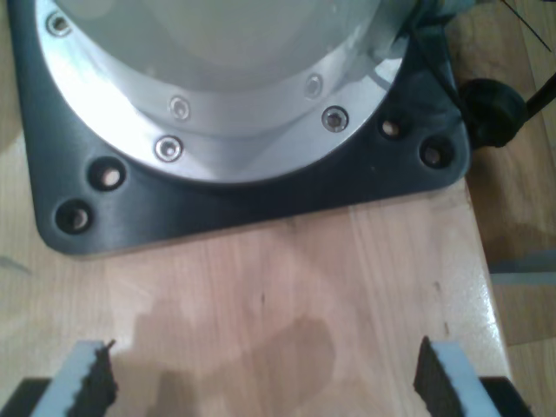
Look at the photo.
the spot at (346, 400) distance from viewpoint ... 175 mm
the spot at (215, 332) camera depth ... 176 mm
the spot at (482, 96) distance from lens ... 181 mm
the spot at (142, 142) camera range ... 163 mm
depth to the spot at (446, 85) ... 176 mm
